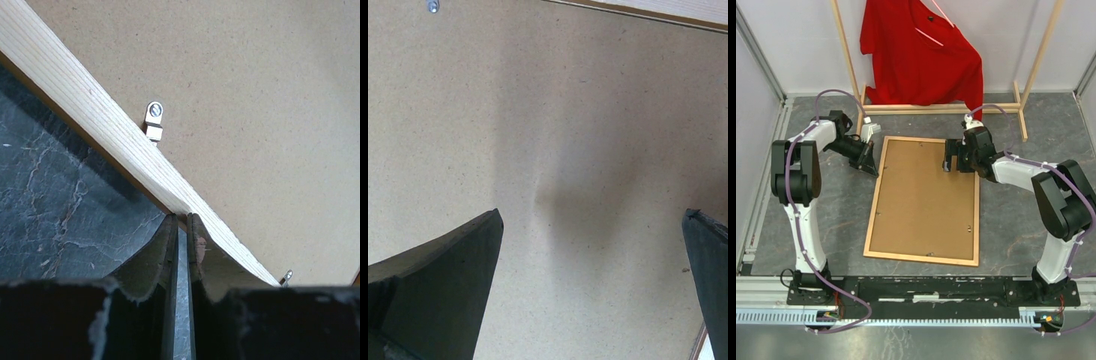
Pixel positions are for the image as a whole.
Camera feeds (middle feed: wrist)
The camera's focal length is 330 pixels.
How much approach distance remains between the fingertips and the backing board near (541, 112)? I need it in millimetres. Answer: Still 52 millimetres.
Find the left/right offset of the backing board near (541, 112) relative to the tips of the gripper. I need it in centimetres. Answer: About 2.6 centimetres to the left.
